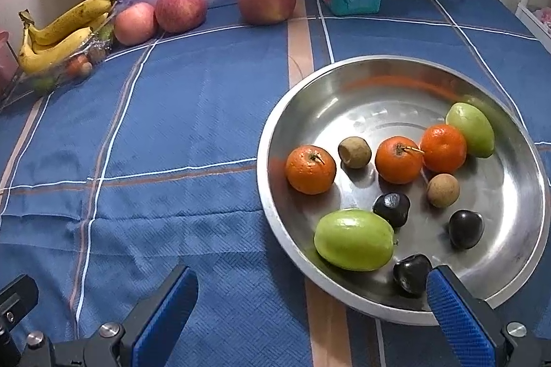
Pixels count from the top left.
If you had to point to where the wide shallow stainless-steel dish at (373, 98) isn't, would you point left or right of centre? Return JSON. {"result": "left"}
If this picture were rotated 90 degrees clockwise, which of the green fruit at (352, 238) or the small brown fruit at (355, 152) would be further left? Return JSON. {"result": "the green fruit"}
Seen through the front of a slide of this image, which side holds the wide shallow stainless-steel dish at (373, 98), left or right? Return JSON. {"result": "right"}
